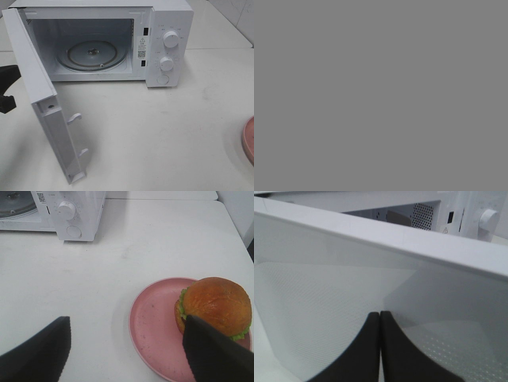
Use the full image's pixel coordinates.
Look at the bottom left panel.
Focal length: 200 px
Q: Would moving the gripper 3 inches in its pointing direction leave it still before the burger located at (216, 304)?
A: Yes
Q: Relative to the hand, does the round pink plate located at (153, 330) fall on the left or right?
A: right
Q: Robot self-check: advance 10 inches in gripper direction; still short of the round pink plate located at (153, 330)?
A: No
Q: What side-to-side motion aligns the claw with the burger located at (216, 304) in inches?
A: right: 5.1
